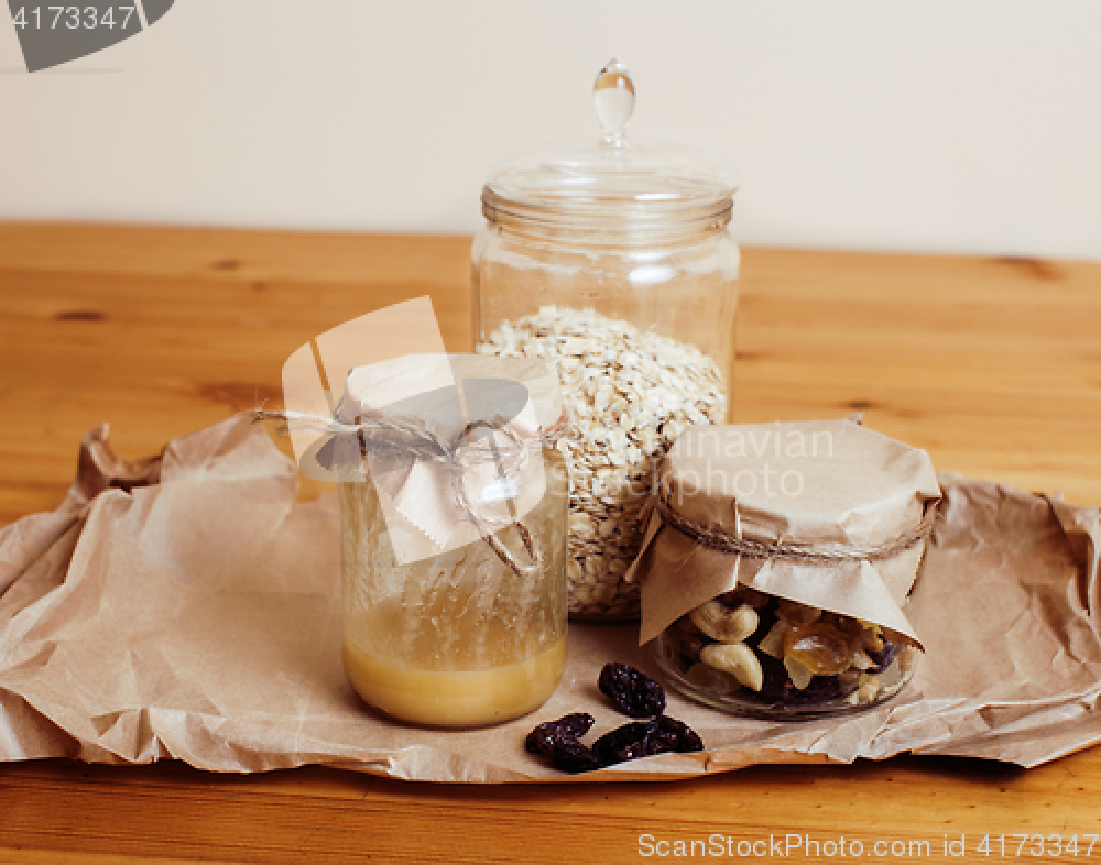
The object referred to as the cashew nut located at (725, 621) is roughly 2.5 centimetres long.
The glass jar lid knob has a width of 1.7 centimetres.
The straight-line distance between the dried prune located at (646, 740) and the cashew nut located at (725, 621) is 5.5 centimetres.
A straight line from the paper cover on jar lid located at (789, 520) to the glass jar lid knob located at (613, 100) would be 21.6 centimetres long.
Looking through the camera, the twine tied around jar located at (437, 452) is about 63.4 centimetres away.
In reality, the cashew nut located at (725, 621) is 1.3 centimetres wide.
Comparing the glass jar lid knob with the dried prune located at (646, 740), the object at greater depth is the glass jar lid knob.
